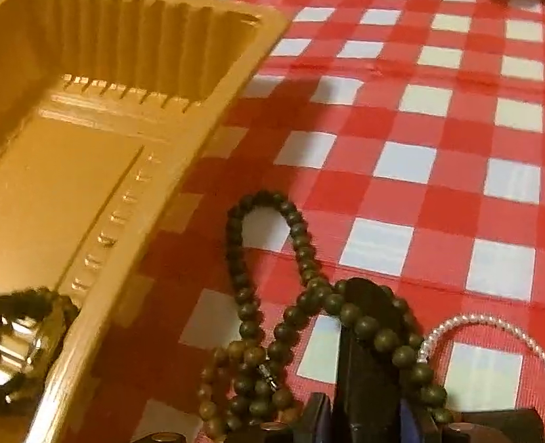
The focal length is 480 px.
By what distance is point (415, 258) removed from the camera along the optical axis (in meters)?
0.20

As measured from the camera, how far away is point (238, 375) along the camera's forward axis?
0.569 feet

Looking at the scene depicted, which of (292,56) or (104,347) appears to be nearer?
(104,347)

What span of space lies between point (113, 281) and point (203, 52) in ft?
0.57

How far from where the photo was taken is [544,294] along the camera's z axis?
0.553 feet

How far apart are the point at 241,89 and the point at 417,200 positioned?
95 millimetres

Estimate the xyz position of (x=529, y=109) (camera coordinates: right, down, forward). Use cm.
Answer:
(13.9, -6.7, 24.2)

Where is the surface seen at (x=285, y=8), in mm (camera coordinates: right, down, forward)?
(4, -179, 386)

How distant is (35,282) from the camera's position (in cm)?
22.8

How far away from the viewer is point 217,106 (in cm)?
20.7

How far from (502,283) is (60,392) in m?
0.16

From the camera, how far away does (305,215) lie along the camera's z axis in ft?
0.74

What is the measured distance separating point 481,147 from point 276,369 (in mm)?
150

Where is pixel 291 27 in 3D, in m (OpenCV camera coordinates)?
(0.010, -0.150, 0.359)

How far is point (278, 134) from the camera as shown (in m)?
0.27

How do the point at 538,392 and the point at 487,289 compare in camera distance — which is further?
the point at 487,289

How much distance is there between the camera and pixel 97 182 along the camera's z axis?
26.3 centimetres

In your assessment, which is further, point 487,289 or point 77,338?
point 487,289

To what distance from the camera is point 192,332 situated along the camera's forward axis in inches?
7.79

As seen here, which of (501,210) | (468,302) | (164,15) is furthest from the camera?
(164,15)

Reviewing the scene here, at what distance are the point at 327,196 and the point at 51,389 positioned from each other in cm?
14.9

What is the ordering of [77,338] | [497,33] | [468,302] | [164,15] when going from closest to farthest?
[77,338], [468,302], [164,15], [497,33]

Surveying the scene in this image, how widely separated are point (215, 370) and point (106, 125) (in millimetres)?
183
